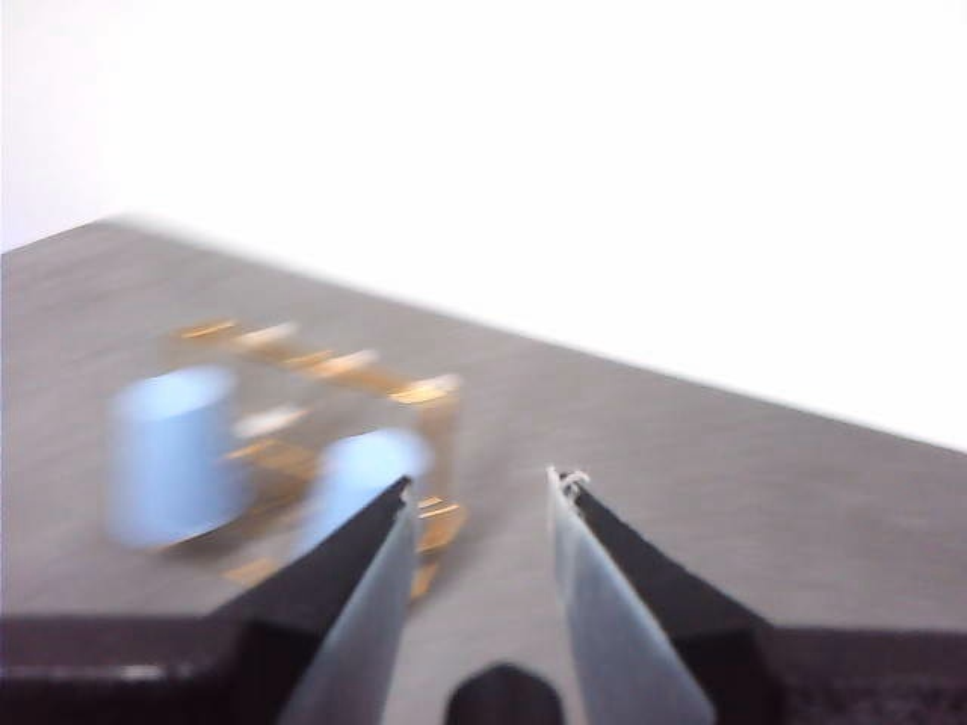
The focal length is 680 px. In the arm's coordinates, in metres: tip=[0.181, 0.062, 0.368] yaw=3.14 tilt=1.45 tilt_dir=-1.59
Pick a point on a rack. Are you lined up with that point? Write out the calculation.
Rack: at (325, 370)
Going straight down, the gripper lands at: (460, 672)
Error right in the image ≈ -0.102 m
Error up in the image ≈ 0.344 m
Image right, in the arm's axes = (cos(yaw), sin(yaw)) = (cos(3.14), sin(3.14)) = (-1.000, 0.002)
Image up, in the arm's axes = (-sin(yaw), cos(yaw)) = (-0.002, -1.000)
Move = error right · image right + error up · image up = -0.102 · (-1.000, 0.002) + 0.344 · (-0.002, -1.000) = (0.101, -0.344) m
New position = tip + move = (0.181, 0.062) + (0.101, -0.344) = (0.282, -0.282) m
Distance to move = √(0.101² + (-0.344)²) = 0.359 m
Lined up (within 0.02 m)? 0.359 ≥ 0.02, so no
